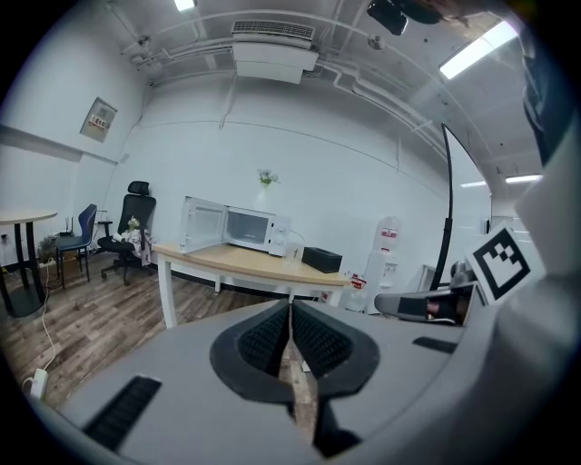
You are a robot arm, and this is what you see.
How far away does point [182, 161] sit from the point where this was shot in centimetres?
141 centimetres

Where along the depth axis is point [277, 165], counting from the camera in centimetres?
157 centimetres

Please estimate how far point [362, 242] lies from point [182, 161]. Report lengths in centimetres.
266 centimetres

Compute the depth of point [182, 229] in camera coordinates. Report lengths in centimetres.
50 centimetres

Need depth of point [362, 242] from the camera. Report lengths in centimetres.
177 centimetres

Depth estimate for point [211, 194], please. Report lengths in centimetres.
150 centimetres

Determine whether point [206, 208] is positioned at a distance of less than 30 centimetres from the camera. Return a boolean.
false

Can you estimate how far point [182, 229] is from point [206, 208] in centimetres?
17 centimetres

